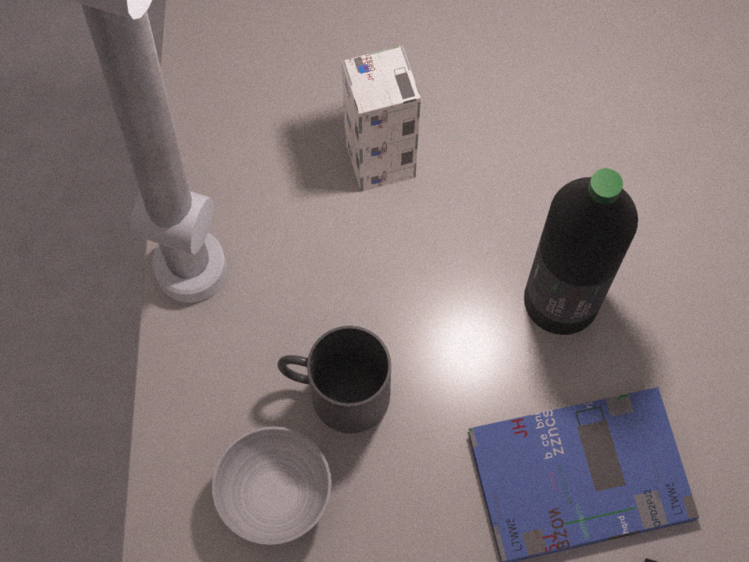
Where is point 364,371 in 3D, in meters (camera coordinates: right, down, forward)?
(-0.011, 0.102, 1.449)

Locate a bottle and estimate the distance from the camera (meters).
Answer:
(580, 252), 1.250 meters

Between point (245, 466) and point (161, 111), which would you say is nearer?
point (161, 111)

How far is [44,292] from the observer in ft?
8.124

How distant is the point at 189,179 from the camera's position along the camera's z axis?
154.0 centimetres

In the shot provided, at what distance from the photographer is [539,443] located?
1405 millimetres

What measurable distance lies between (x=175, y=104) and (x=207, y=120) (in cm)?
4.6

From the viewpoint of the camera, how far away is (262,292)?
148.7cm

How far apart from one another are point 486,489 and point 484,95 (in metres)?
0.493

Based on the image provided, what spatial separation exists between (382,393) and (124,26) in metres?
0.504

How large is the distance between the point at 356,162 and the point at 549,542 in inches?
18.98

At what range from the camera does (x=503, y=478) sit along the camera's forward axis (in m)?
1.391

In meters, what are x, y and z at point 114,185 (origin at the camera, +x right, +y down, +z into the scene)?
(-0.519, -0.191, 2.558)

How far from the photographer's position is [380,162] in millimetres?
1476

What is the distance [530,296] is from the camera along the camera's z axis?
4.708 feet

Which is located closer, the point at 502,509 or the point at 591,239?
the point at 591,239

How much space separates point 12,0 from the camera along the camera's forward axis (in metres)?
2.715

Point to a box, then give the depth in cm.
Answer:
(381, 117), 137.5 cm

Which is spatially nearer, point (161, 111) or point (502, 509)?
point (161, 111)
